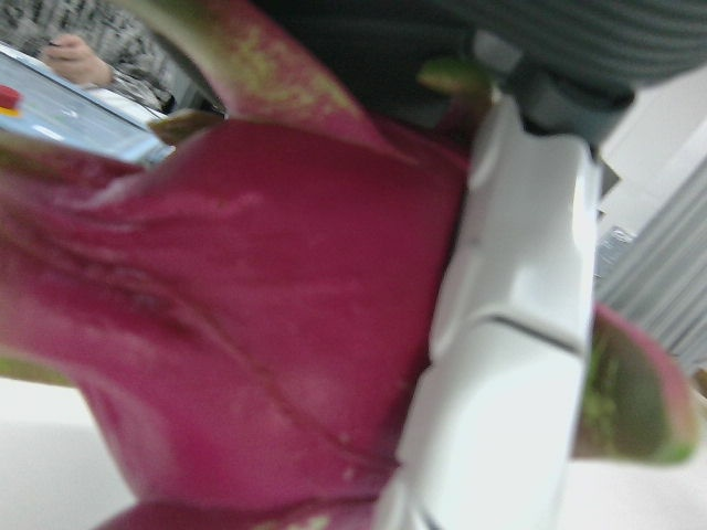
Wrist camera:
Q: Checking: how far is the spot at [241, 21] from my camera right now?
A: around 7.8 centimeters
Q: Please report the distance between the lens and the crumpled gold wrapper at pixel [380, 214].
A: not in the image
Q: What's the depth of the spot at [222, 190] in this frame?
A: around 8.2 centimeters
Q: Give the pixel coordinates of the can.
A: not in this picture
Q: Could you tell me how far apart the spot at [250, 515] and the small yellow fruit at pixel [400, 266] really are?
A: not found
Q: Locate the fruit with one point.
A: [221, 331]
